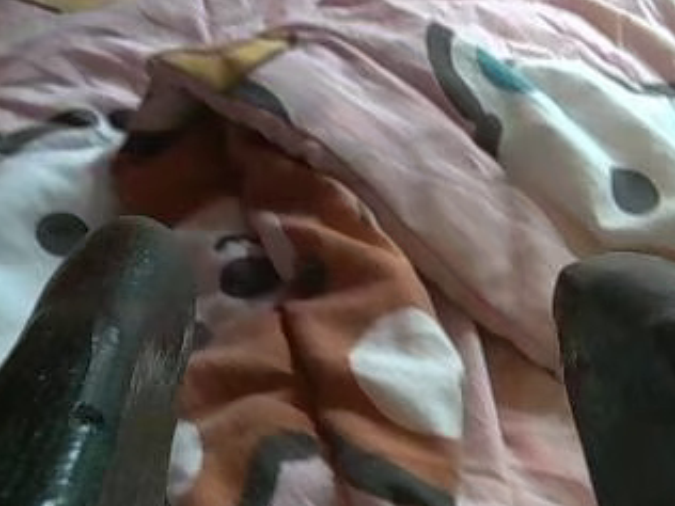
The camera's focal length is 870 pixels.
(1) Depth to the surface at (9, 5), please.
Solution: The surface at (9, 5) sits about 39.9 cm away.
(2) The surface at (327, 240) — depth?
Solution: Depth: 26.7 cm.
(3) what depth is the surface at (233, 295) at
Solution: Roughly 27.2 cm from the viewpoint.
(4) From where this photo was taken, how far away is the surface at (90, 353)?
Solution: Estimated at 6.9 cm.
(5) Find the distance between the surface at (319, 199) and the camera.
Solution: It's 27.7 cm away.
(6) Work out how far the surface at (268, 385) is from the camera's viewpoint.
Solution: Roughly 24.1 cm from the viewpoint.
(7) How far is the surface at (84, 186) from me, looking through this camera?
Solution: 30.2 cm.
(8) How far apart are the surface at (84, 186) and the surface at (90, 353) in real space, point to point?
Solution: It's about 24.5 cm.
